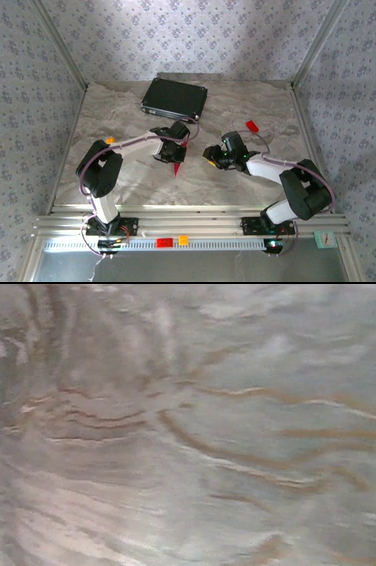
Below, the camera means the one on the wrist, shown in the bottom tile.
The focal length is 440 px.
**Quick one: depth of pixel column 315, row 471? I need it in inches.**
About 4.3in.

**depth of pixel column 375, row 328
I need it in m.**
About 0.097m.

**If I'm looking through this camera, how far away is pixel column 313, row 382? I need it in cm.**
About 10.7cm.

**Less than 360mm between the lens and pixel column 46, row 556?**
Yes.

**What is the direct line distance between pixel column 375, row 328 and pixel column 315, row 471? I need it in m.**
About 0.033m.

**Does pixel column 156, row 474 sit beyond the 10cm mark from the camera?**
Yes.

